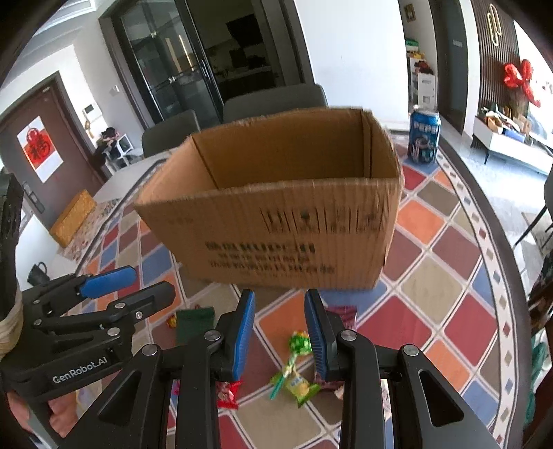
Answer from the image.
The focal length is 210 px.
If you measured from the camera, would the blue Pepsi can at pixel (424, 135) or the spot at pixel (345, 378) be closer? spot at pixel (345, 378)
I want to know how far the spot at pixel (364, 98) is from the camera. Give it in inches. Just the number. 41.3
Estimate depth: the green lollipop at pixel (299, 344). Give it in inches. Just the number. 7.2
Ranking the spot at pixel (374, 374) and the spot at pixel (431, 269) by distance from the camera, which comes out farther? spot at pixel (431, 269)
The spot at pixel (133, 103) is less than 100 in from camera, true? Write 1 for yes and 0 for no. 1
